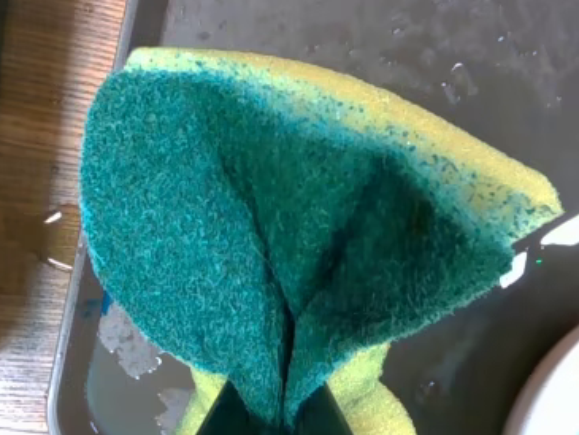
Which is further off, the surface at (294, 375) or the surface at (543, 402)?
The surface at (543, 402).
From where this photo was taken, how far away is the surface at (511, 45) (cm)?
23.0 centimeters.
From this vantage point, how far off is the surface at (251, 405) (cm)?
7.8 centimeters.
